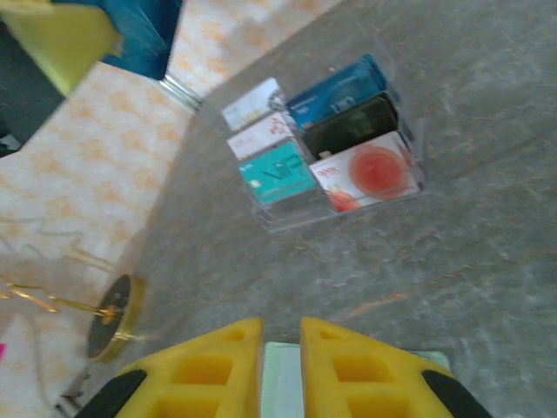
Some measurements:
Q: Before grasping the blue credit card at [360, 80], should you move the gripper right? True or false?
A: true
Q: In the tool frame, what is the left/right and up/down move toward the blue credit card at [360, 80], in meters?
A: 0.065 m to the right and 0.043 m up
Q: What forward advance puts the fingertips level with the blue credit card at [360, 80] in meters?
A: 0.233 m
